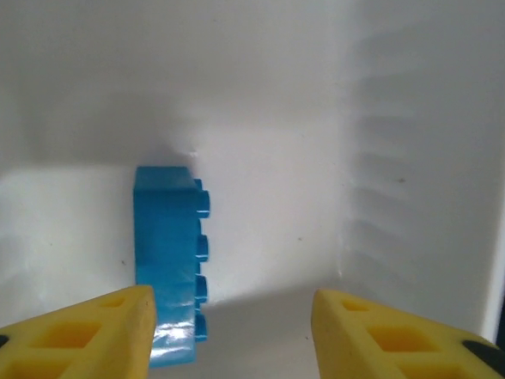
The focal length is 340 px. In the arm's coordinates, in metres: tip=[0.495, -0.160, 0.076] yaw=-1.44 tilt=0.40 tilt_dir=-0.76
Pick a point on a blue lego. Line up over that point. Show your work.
Blue lego: at (167, 264)
Going straight down, the gripper lands at: (211, 264)
Offset right in the image: about -0.016 m
Offset up in the image: about 0.006 m
Image right, in the arm's axes = (cos(yaw), sin(yaw)) = (cos(-1.44), sin(-1.44)) = (0.130, -0.991)
Image up, in the arm's axes = (-sin(yaw), cos(yaw)) = (0.991, 0.130)
Move = offset right * image right + offset up * image up = -0.016 * (0.130, -0.991) + 0.006 * (0.991, 0.130) = (0.004, 0.017) m
Goal = tip + move = (0.495, -0.160) + (0.004, 0.017) = (0.499, -0.143) m
Distance to move = sqrt(0.004^2 + 0.017^2) = 0.017 m
Already lined up (within 0.02 m)? 0.017 < 0.02, so yes
